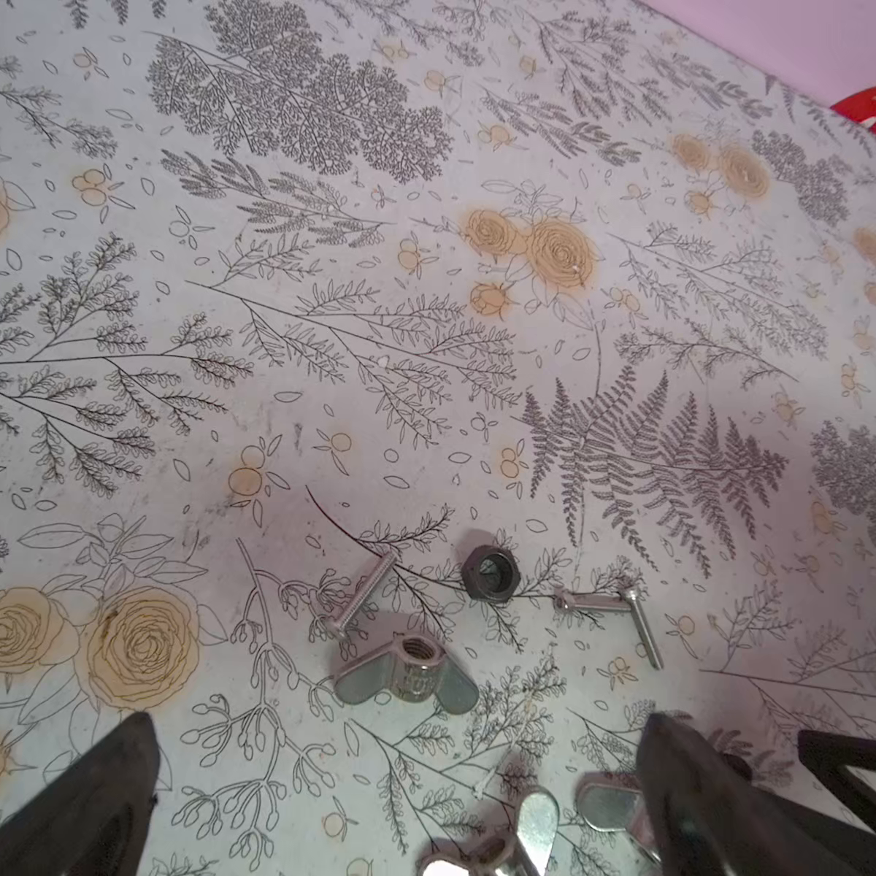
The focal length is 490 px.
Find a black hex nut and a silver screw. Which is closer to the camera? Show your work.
Black hex nut: at (490, 576), depth ≈ 20.8 cm
Silver screw: at (335, 625), depth ≈ 18.5 cm
Compare the depths: 18.5 < 20.8
Closer to the camera: silver screw
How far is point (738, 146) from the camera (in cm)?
33.7
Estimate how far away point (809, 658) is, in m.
0.236
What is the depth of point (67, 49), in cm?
23.4
